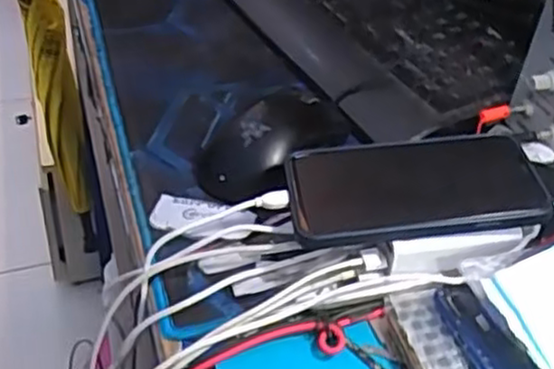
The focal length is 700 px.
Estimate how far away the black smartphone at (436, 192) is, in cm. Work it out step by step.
Opposite edges: (289, 204), (540, 179)
Physical size across the view ≈ 15.9 cm
Size in the image = √((540 - 289)² + (204 - 179)²) = 252 px
Distance = focal length · physical size / size in the image = 700 · 15.9 / 252 = 44.2 cm
